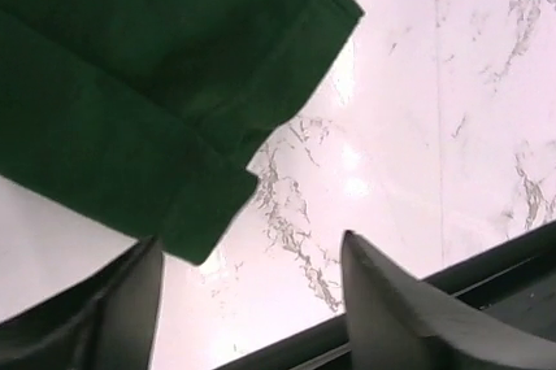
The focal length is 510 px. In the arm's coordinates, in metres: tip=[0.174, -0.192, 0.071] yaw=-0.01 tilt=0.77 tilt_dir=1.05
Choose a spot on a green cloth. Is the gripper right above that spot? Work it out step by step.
Green cloth: at (101, 34)
Spot straight below the gripper: (196, 210)
Offset right in the image ≈ -0.029 m
Offset up in the image ≈ 0.064 m
Image right, in the arm's axes = (cos(yaw), sin(yaw)) = (cos(-0.01), sin(-0.01)) = (1.000, -0.010)
Image up, in the arm's axes = (-sin(yaw), cos(yaw)) = (0.010, 1.000)
Move = offset right × image right + offset up × image up = -0.029 × (1.000, -0.010) + 0.064 × (0.010, 1.000) = (-0.028, 0.064) m
Target = tip + move = (0.174, -0.192) + (-0.028, 0.064) = (0.146, -0.128) m
Length of the move = √((-0.028)² + 0.064²) = 0.070 m
Lined up (within 0.02 m)? 0.070 ≥ 0.02, so no
